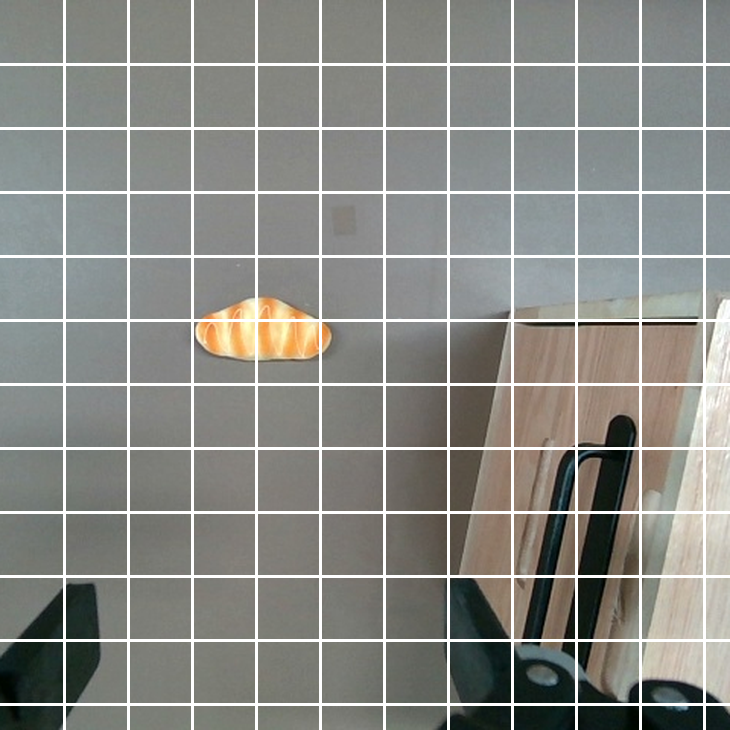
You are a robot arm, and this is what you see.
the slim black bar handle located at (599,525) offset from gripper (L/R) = right 7.5 inches
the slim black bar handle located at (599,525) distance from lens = 14.3 inches
